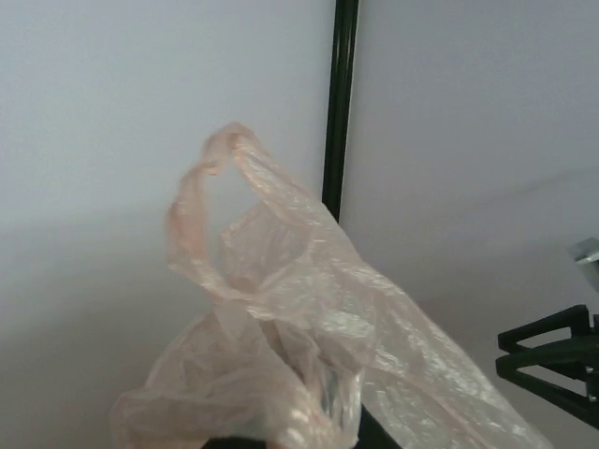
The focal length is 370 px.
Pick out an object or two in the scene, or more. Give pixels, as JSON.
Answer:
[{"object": "bag", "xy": [308, 356]}]

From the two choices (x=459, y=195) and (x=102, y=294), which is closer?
(x=102, y=294)

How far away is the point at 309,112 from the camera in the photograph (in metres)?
0.66

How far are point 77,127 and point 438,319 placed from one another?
0.64m

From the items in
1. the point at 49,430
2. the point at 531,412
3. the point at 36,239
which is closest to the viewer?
the point at 36,239

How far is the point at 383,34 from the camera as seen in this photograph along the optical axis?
0.62 metres

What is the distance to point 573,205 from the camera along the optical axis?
0.49 m

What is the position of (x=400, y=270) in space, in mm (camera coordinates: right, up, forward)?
(200, -87, 707)

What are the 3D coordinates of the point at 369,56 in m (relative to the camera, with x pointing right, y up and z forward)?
(0.129, 0.299, 0.644)

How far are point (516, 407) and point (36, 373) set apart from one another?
713 millimetres

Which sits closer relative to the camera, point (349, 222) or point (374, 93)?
point (374, 93)

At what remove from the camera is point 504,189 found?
0.55 m

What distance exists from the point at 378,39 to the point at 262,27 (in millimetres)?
214

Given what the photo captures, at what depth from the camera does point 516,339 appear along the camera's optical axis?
0.34m

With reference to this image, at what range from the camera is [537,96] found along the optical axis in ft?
1.61

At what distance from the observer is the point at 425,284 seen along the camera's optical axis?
67.4 centimetres

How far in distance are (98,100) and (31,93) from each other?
0.209 ft

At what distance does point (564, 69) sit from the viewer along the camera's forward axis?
0.47 m
